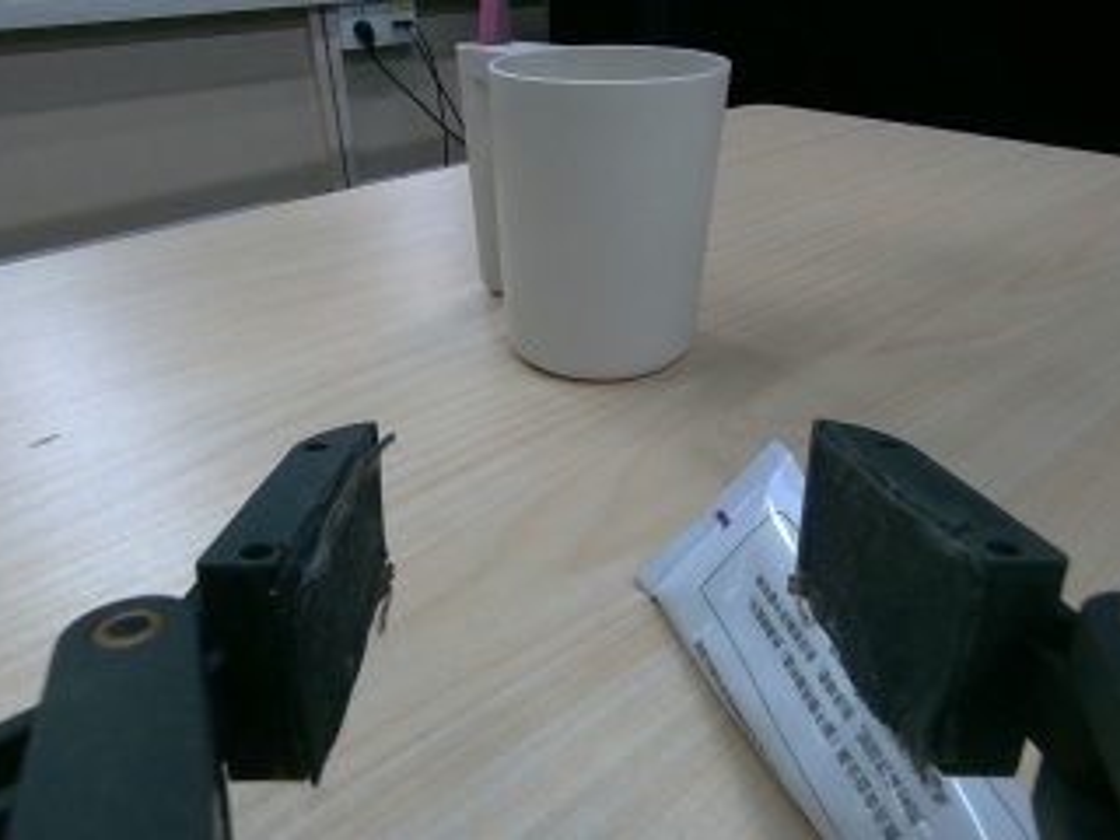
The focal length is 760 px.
### Which edge of the photo, left or right, is the toothpaste tube farther from? Return JSON.
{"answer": "left"}

### If you cropped rows off the top of the photo one at a time, which of the cup or the toothpaste tube would disappear first? Return JSON.
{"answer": "the cup"}

### First claim: the cup is closer to the camera than the toothpaste tube. Second claim: the toothpaste tube is closer to the camera than the cup. Which should be accepted, the second claim or the first claim? Return JSON.
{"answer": "the second claim"}

### Relative to the toothpaste tube, does the cup belong to the background or the foreground of the shot? Return JSON.
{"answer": "the background"}

